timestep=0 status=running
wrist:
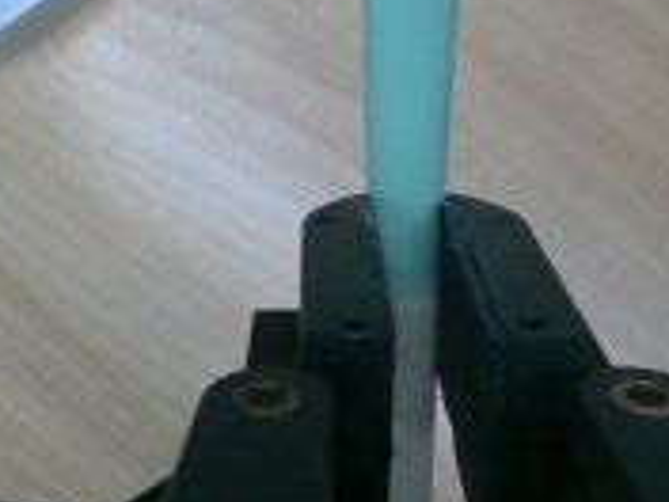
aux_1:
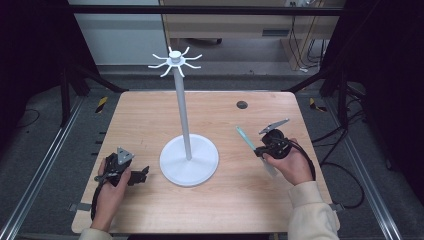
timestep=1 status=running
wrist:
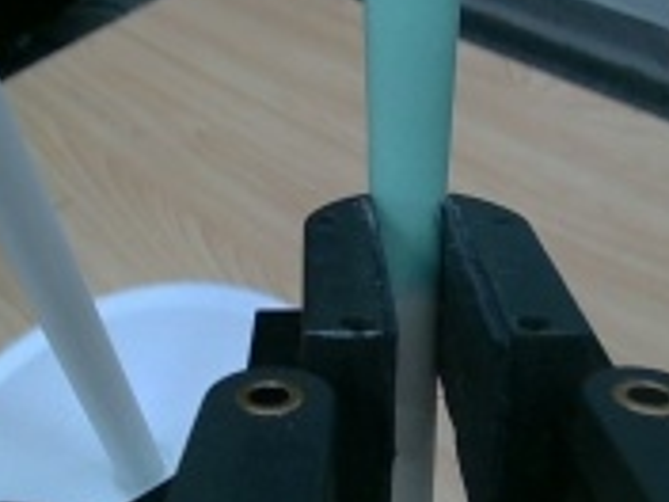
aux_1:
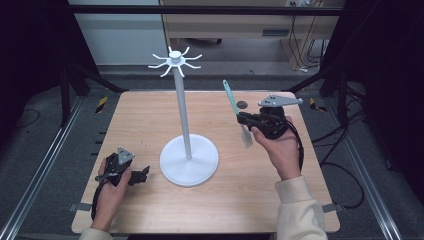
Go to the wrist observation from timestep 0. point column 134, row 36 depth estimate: 0.214 meters.
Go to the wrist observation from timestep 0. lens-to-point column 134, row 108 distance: 0.209 meters.
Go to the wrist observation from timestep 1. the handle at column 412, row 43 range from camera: 0.085 meters.
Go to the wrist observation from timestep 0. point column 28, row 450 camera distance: 0.191 meters.
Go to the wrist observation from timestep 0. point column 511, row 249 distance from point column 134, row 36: 0.153 meters.
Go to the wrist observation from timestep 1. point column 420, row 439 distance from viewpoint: 0.129 meters.
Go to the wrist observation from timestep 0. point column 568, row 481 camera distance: 0.077 meters.
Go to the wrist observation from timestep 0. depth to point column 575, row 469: 0.075 meters.
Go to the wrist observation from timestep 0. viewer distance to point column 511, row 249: 0.091 meters.
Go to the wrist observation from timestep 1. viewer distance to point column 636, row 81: 1.558 meters.
